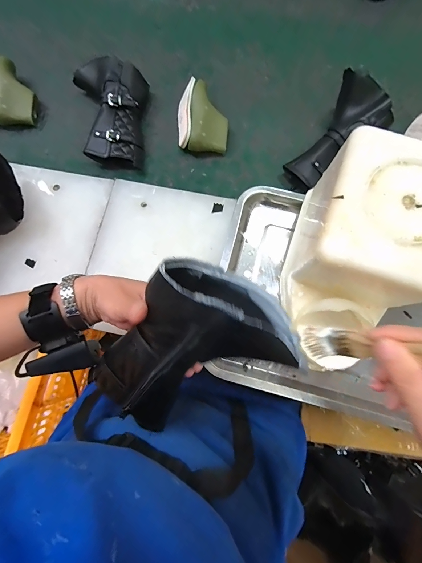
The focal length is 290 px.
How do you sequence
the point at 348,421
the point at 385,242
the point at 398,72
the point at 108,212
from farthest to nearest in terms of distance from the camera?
the point at 398,72, the point at 348,421, the point at 108,212, the point at 385,242

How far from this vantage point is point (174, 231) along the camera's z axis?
0.460 meters

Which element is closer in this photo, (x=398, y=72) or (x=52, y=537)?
(x=52, y=537)

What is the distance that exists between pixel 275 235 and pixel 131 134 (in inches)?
12.61

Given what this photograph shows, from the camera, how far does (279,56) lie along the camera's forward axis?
0.586 meters

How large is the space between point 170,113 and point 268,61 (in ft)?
0.738

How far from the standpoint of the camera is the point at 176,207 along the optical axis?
18.57 inches

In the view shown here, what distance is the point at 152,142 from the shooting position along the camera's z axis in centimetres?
55.1

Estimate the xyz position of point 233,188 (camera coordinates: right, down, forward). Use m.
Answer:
(0.041, -0.170, 0.531)

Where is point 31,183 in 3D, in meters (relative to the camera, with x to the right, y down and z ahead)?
(-0.297, -0.162, 0.483)

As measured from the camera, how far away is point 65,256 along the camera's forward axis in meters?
0.454

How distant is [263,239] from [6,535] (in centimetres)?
40.7

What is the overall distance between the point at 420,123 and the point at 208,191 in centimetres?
38.7

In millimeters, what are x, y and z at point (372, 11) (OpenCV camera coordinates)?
(349, -585, 632)

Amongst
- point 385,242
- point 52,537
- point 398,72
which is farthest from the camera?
point 398,72

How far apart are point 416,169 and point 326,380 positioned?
272 millimetres

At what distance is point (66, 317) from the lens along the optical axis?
295 millimetres

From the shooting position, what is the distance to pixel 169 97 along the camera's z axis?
0.576 metres

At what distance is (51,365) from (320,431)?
1.469 ft

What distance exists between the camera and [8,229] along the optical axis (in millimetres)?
447

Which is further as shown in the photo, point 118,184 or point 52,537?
point 118,184

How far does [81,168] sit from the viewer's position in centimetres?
54.2

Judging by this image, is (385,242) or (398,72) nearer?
(385,242)
